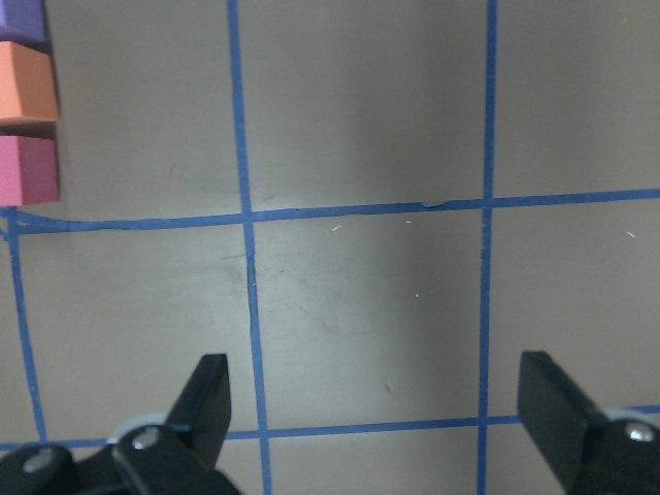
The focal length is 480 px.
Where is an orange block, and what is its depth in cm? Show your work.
Location: (28, 102)
Edges: (29, 48), (29, 122)
Size in the image = 122 - 48 = 74 px
True size: about 6.5 cm
Depth = focal length * true size / size in the image = 480 * 6.5 / 74 = 42.2 cm
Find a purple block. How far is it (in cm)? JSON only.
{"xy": [22, 21], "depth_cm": 41.3}
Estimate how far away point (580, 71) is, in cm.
46.0
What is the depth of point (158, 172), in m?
0.472
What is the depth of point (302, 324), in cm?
50.6
